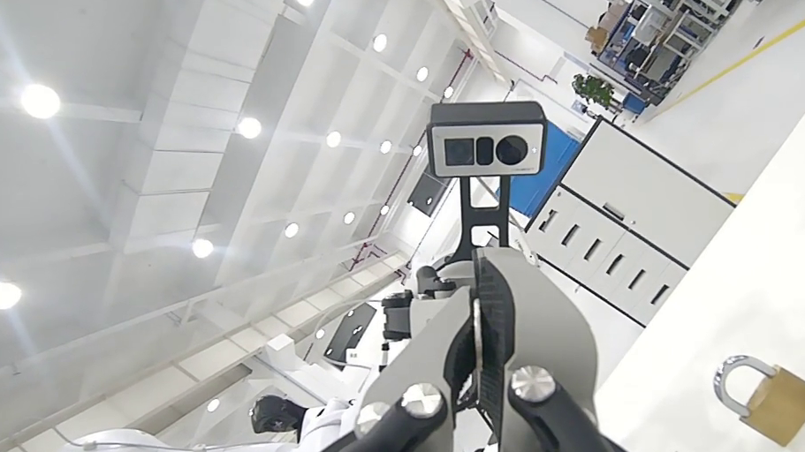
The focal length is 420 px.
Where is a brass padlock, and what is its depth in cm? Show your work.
Location: (782, 401)
Edge pixels: (744, 422), (779, 366)
Apparent size = sqrt((779 - 744)^2 + (422 - 366)^2) = 66 px
Actual size: about 4.1 cm
Distance = focal length * actual size / apparent size = 420 * 4.1 / 66 = 26.1 cm
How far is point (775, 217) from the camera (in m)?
0.417
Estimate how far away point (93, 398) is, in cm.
385.3
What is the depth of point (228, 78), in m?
3.355
